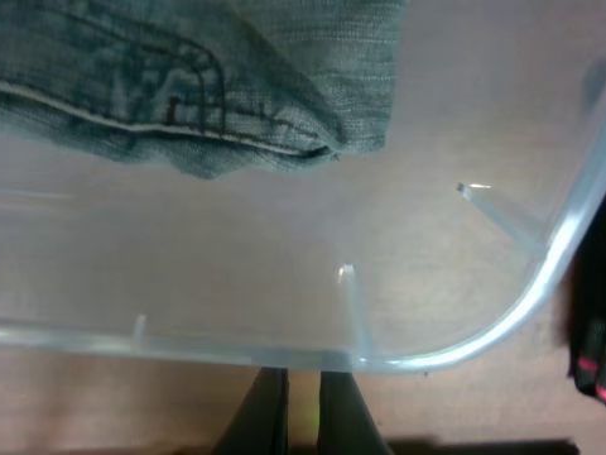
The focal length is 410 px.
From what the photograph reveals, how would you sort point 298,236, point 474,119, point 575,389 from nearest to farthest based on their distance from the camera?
point 474,119, point 298,236, point 575,389

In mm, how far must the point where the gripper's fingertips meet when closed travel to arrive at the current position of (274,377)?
15

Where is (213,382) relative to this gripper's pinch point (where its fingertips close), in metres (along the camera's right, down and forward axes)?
(-0.056, 0.069, 0.177)

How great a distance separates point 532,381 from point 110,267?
289 millimetres

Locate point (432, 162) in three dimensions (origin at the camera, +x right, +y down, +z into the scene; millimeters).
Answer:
(65, -33, 209)

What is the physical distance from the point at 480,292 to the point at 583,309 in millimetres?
64

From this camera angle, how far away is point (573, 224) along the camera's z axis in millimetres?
229

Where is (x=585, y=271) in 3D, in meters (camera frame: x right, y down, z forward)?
(0.163, 0.025, 0.241)

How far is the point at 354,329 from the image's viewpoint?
0.845ft

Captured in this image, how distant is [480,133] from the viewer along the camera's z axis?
0.204 m

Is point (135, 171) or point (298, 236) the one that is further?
point (298, 236)

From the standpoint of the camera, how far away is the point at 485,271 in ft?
0.798

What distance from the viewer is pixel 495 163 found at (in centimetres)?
21.2

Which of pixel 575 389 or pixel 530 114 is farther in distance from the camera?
pixel 575 389

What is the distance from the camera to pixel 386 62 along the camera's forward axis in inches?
7.07

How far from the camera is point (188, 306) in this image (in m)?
0.241

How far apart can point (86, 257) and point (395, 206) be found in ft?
0.561

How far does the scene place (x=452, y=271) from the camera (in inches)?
9.51

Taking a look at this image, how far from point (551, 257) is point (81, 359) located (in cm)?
29.3

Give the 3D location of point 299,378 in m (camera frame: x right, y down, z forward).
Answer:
(-0.002, 0.101, 0.275)

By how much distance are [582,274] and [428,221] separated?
0.103 metres

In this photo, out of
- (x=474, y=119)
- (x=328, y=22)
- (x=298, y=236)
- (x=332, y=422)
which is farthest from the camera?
(x=298, y=236)

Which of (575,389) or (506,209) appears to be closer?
(506,209)

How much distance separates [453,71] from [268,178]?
100 mm

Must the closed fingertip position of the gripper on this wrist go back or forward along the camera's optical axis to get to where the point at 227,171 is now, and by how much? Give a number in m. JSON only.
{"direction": "forward", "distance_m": 0.100}

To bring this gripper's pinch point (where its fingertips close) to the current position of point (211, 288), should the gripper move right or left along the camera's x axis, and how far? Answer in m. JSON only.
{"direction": "left", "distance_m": 0.049}

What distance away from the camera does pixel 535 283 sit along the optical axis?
25.0 cm
